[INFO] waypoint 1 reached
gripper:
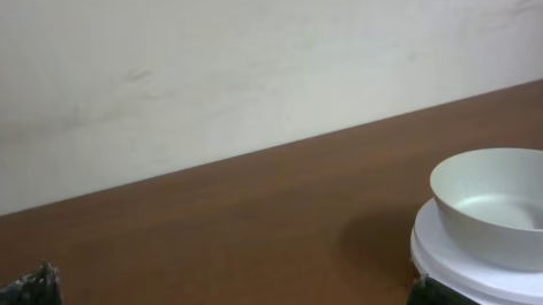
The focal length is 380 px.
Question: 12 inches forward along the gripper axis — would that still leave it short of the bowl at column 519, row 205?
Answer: no

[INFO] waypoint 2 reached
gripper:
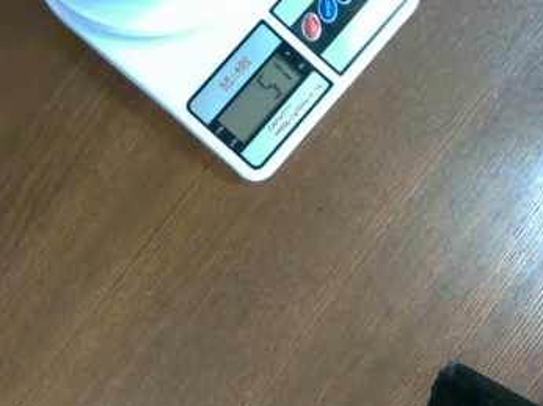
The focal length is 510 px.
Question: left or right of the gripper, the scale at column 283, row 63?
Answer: right

